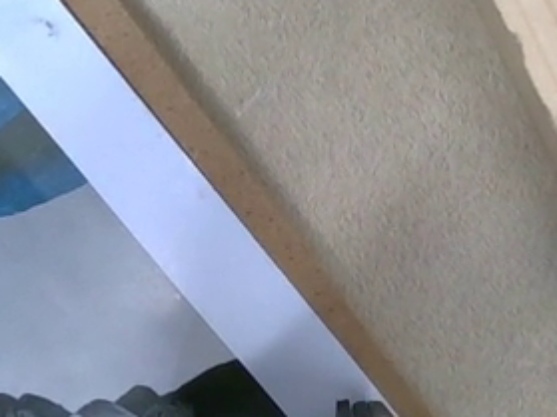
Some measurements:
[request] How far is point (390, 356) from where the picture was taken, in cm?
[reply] 15.0
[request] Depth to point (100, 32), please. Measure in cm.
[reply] 14.0
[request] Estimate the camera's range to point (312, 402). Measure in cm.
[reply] 15.0
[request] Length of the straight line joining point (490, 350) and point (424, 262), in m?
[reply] 0.020
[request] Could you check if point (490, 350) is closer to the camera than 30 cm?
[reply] Yes.
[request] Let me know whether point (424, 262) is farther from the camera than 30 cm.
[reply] No.
